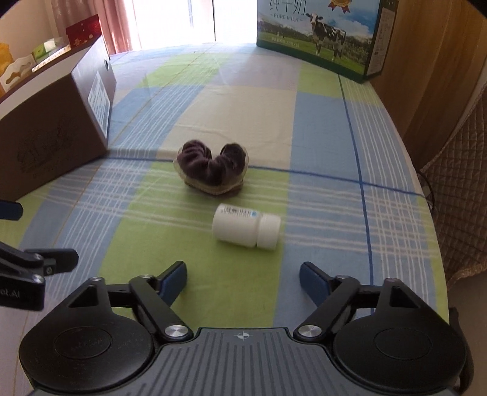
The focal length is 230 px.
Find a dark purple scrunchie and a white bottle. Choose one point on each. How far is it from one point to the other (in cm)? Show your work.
Dark purple scrunchie: pixel (195, 161), depth ≈ 17.5 cm
White bottle: pixel (240, 226), depth ≈ 16.1 cm
Difference across the image ≈ 6.1 cm
Depth difference = 17.5 − 16.1 = 1.4 cm
Total distance = √(difference across the image² + depth difference²) = √(6.1² + 1.4²) = 6.3 cm
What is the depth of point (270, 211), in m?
0.194
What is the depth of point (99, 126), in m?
0.225
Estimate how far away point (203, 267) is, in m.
0.168
